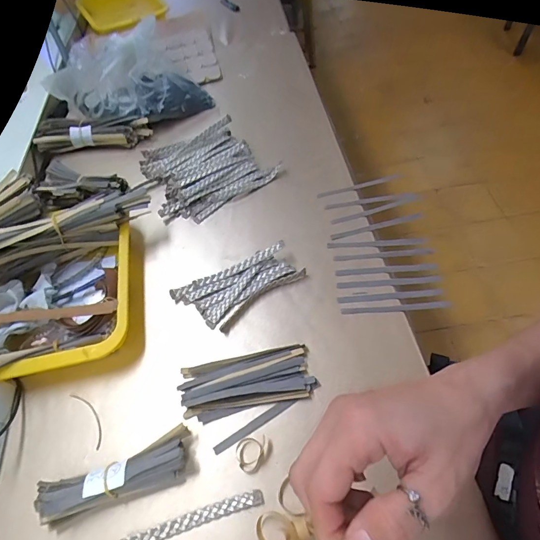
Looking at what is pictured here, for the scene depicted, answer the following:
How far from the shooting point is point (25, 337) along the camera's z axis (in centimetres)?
48.0

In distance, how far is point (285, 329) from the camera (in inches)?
18.65

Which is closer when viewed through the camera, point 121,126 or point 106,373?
point 106,373

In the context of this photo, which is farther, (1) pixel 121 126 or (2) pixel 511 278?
(2) pixel 511 278

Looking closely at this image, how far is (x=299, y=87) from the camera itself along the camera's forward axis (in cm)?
81.3

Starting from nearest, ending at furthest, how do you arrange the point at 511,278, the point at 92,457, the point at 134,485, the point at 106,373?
the point at 134,485 < the point at 92,457 < the point at 106,373 < the point at 511,278

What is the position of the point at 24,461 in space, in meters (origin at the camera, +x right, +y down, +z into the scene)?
(-0.270, 0.210, 0.417)

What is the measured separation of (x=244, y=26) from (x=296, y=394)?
102.3 cm

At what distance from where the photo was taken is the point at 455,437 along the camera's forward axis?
0.19m

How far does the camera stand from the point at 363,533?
180 mm

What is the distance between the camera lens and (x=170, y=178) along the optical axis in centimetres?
61.2

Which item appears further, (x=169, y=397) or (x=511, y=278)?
(x=511, y=278)

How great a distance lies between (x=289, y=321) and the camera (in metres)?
0.48

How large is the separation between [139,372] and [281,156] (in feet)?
2.25

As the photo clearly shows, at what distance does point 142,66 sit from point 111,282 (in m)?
0.46

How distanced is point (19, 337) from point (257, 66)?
0.76 metres

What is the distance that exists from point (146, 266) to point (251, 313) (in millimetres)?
179

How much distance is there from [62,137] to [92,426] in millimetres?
526

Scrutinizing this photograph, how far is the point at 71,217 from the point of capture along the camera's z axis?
0.52 m

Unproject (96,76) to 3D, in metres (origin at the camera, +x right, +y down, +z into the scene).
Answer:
(-0.318, -0.356, 0.697)

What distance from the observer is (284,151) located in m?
0.97

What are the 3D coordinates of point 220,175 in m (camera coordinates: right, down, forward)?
(-0.081, -0.153, 0.611)

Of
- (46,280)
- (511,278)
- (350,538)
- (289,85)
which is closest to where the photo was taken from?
(350,538)
